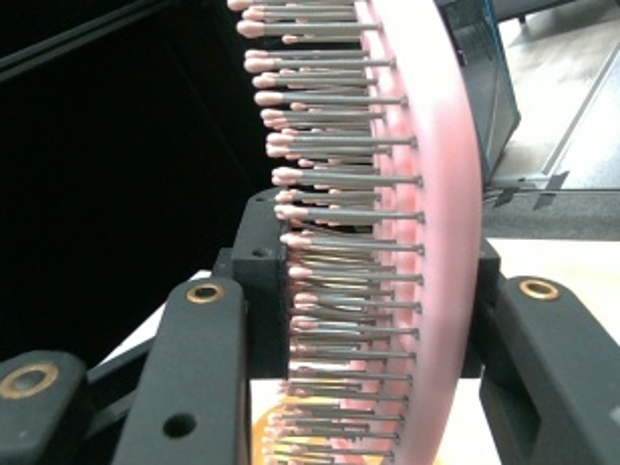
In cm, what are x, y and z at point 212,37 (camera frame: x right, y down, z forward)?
(-25.6, -51.4, 115.5)

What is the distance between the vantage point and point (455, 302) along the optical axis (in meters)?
0.07

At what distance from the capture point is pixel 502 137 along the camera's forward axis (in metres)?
1.81

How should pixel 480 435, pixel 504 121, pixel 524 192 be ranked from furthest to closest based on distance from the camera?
pixel 504 121 → pixel 524 192 → pixel 480 435

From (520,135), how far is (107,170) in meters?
1.71

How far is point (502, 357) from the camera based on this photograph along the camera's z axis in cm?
7.7

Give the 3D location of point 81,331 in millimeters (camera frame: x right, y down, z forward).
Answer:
(-563, 244, 1081)

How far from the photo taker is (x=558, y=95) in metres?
2.11

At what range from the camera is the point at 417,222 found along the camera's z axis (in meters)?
0.08

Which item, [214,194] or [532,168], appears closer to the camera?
[214,194]

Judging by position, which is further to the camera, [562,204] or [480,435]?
[562,204]

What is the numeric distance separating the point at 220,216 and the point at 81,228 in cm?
36.5

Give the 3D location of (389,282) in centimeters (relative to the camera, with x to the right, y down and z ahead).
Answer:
(1.6, 1.0, 8.6)

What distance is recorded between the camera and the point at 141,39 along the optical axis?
3.539 feet

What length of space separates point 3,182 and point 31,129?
127 millimetres

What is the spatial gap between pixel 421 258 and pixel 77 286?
114.8cm

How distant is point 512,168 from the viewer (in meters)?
1.76

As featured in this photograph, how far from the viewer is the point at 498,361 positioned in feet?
0.25

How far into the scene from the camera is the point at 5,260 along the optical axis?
0.96 metres

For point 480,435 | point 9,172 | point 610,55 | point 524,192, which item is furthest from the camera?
point 610,55

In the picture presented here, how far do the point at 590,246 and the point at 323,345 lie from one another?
30.7 cm

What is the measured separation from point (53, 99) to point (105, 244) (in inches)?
13.76

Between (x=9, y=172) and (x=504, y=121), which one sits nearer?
(x=9, y=172)
